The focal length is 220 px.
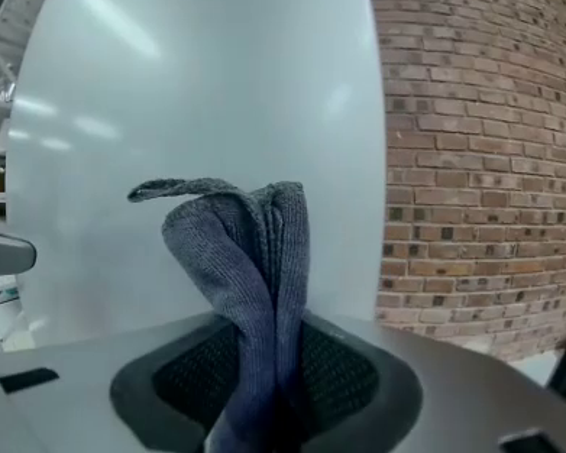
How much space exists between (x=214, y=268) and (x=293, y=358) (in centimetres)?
5.5

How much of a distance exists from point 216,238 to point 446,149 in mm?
774

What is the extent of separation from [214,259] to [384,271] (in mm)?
717

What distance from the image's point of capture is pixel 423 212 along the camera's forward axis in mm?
632

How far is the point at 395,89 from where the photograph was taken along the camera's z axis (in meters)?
0.59

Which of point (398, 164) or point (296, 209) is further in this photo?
point (398, 164)

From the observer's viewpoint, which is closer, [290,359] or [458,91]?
[290,359]

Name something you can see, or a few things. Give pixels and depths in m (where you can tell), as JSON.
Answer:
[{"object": "folded grey knitted cloth", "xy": [245, 293], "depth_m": 0.091}, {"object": "brick wall", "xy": [504, 148]}]

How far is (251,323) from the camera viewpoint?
0.09 m

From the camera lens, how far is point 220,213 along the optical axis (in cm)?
9.7

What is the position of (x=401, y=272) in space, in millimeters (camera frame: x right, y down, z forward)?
(390, 157, 678)

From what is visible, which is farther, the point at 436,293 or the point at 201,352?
the point at 436,293

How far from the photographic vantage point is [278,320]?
0.09 meters

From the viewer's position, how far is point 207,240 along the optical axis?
0.09 metres

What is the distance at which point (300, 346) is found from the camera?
95 mm

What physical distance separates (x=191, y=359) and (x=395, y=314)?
2.642ft

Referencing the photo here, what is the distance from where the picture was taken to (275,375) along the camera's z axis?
0.10 metres

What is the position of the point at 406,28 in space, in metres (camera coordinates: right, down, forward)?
(0.444, -0.672, 0.530)
